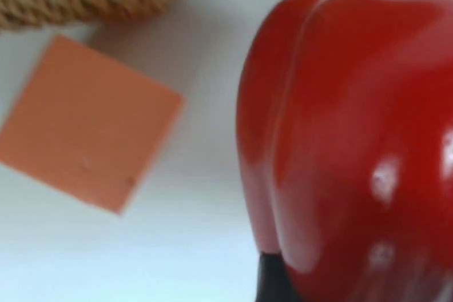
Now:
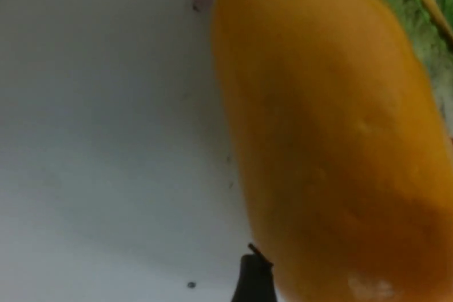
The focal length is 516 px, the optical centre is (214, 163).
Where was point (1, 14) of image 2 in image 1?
out of view
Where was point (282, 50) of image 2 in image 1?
out of view
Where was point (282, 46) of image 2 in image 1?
out of view
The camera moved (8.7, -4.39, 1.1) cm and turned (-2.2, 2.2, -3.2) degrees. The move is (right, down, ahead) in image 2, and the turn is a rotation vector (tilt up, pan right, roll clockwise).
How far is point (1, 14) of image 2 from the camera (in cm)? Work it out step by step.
Match in image 1: out of view, so can't triangulate
Depth by eye: about 15.4 cm
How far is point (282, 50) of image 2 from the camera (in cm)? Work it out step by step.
Match in image 1: out of view, so can't triangulate
Depth by eye: about 12.0 cm
